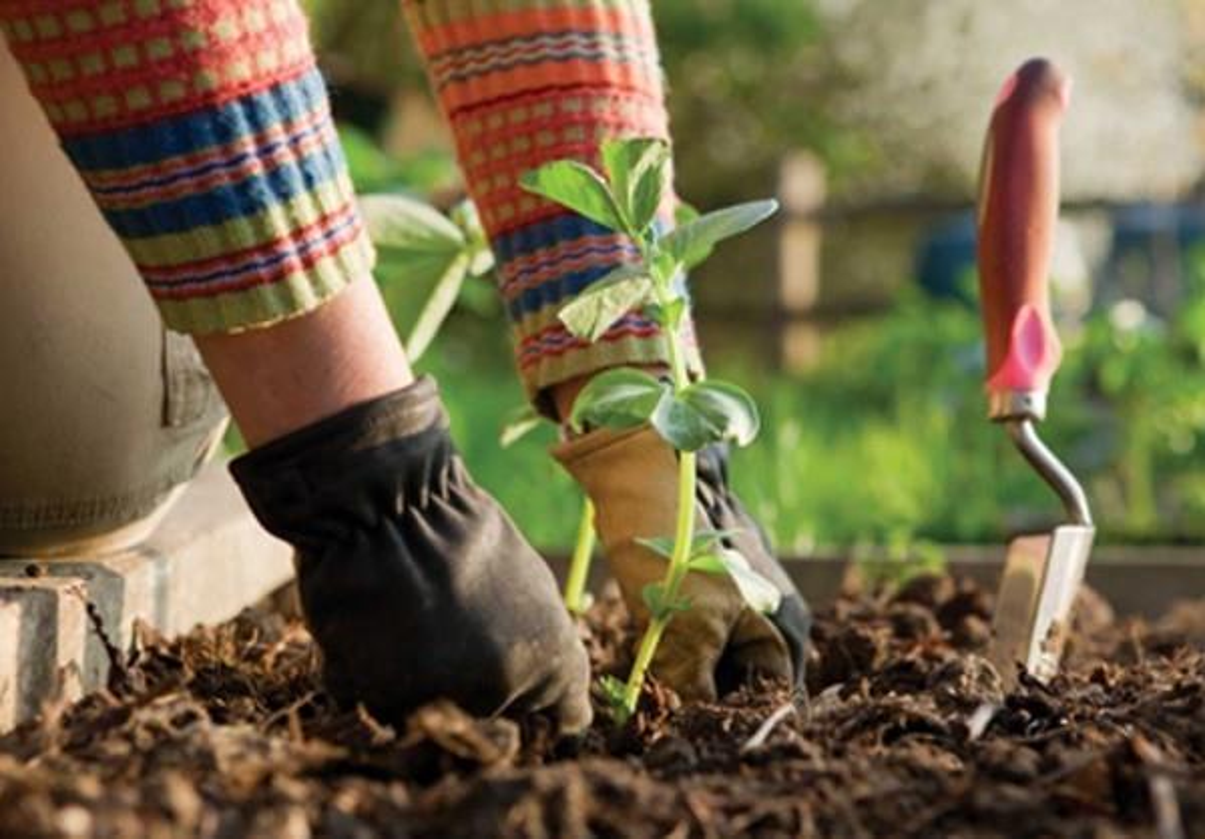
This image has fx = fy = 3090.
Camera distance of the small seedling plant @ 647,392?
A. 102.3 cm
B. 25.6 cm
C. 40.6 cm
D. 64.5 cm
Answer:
A. 102.3 cm
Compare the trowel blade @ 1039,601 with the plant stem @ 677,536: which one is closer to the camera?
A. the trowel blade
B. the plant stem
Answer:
B. the plant stem
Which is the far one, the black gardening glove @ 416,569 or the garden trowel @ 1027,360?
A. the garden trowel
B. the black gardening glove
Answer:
A. the garden trowel
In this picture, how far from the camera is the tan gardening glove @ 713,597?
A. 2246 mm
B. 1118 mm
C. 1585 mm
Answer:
B. 1118 mm
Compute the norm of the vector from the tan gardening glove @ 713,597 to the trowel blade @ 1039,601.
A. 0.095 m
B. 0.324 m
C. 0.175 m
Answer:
C. 0.175 m
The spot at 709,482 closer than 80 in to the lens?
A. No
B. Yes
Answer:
B. Yes
